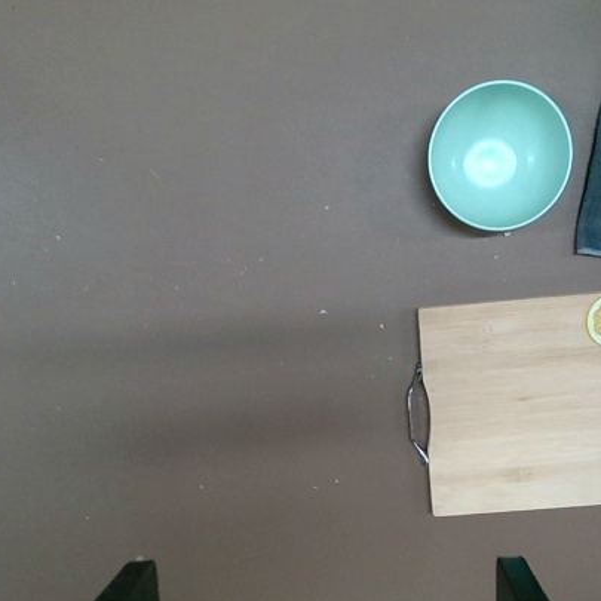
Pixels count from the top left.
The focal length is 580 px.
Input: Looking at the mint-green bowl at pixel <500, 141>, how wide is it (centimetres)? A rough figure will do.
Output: 13cm
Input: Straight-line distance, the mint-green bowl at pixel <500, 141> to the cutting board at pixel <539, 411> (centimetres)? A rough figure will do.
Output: 28cm
